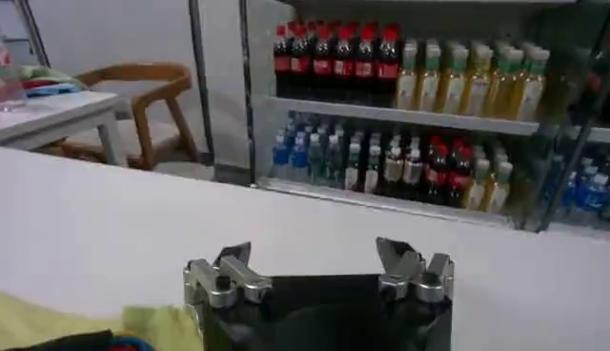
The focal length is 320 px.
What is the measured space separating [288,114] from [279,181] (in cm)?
31.3

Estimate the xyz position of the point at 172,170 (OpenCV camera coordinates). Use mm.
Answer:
(-562, -47, 1292)

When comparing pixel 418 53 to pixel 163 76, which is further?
pixel 163 76

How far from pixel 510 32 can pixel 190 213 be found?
52.03 inches

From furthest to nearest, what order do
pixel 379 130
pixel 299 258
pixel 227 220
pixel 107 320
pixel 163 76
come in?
pixel 163 76, pixel 379 130, pixel 227 220, pixel 299 258, pixel 107 320

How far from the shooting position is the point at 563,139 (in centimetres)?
86.7

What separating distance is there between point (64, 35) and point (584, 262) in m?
2.730

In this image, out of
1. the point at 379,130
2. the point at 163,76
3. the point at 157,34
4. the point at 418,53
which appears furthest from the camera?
the point at 157,34

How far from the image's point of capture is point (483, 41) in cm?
118.3

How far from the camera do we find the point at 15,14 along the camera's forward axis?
2.042m

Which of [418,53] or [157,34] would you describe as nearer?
[418,53]

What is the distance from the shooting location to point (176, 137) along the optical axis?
1.496m

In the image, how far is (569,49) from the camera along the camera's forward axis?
84.4 cm

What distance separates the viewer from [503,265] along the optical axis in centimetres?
32.2

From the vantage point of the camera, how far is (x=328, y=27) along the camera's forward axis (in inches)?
43.52

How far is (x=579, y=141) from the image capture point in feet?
2.788

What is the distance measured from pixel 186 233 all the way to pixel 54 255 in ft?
0.433

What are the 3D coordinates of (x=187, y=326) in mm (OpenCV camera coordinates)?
(-99, 117, 254)

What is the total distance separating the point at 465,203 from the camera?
1.103 metres

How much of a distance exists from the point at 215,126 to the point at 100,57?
0.887 m

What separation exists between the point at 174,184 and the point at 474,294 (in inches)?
15.84

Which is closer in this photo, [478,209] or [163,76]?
[478,209]

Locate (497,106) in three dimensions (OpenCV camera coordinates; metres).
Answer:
(0.590, -0.236, 0.981)
